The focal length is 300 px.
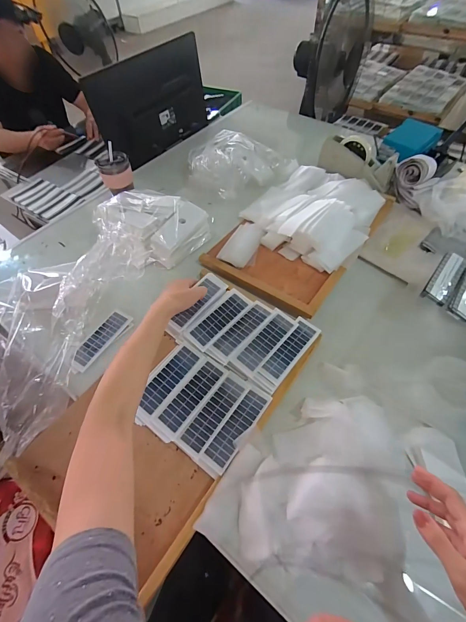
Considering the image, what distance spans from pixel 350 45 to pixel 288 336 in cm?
121.1

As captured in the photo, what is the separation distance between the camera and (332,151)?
857 mm

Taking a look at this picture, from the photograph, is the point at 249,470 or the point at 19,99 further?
the point at 19,99

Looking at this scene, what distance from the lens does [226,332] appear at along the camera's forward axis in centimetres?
56.3

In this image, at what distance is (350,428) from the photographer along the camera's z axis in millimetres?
460

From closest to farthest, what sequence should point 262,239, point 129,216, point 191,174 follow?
point 129,216, point 262,239, point 191,174

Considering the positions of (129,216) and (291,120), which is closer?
(129,216)

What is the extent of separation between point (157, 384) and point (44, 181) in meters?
1.01

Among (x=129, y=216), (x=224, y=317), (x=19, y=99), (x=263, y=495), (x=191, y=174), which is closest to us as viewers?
(x=263, y=495)

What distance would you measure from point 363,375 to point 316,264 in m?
0.27

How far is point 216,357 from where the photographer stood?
539 mm

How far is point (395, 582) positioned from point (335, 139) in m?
0.98

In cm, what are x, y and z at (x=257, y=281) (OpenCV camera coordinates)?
(5.6, -6.7, 66.6)

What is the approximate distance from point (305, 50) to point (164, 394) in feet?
4.67

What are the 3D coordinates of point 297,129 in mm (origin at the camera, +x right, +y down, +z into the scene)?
(310, -873, 1420)

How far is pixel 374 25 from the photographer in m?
1.19

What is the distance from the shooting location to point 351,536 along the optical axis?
0.40 m

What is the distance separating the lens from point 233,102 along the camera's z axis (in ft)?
5.97

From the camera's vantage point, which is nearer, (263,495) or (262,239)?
(263,495)

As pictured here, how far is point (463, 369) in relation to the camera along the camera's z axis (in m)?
0.46

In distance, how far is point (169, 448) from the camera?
1.592 feet

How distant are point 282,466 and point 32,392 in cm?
43.3

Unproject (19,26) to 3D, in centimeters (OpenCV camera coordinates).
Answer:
(-89.7, -119.1, 124.0)
